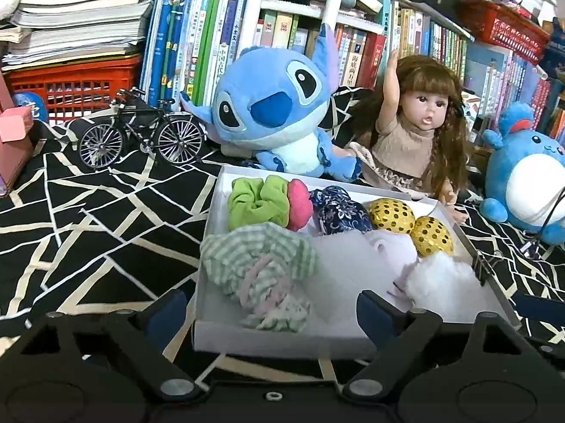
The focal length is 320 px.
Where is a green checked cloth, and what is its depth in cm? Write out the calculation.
Location: (254, 263)
Endpoints: (206, 271), (304, 278)
Size in the image = sqrt((304 - 206)^2 + (278 - 271)^2) = 98 px
Actual size: about 7.0 cm
Distance from the camera = focal length * actual size / size in the image = 320 * 7.0 / 98 = 22.9 cm
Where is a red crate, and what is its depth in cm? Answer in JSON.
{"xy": [73, 91], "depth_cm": 35.9}
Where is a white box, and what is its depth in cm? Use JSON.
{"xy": [219, 332], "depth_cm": 19.3}
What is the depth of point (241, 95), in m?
0.34
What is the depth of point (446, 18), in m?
0.45
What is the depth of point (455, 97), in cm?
38.2
